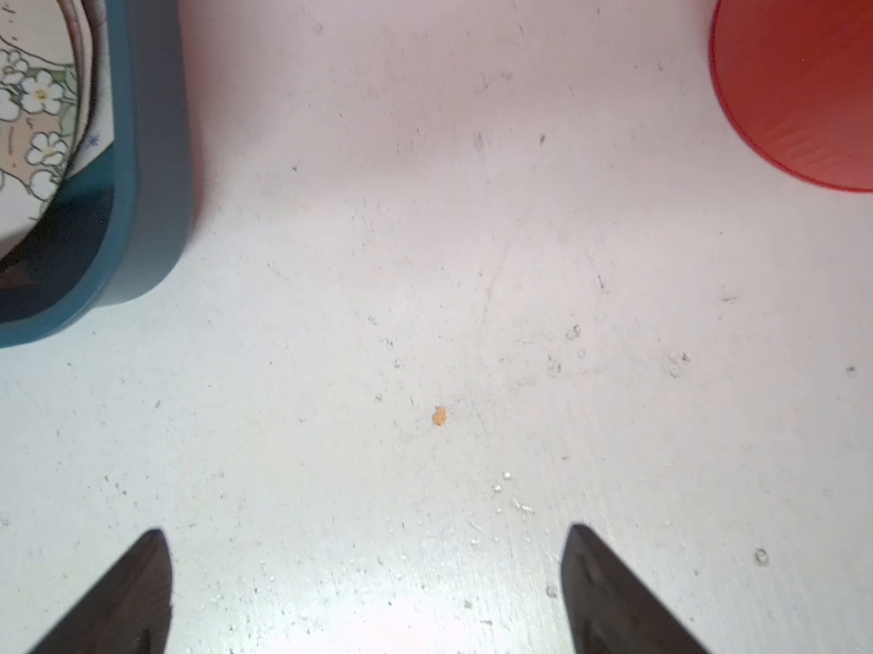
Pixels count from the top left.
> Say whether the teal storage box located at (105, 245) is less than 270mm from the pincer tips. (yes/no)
yes
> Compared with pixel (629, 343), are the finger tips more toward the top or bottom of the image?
bottom
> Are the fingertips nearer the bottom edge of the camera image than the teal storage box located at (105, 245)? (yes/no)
yes
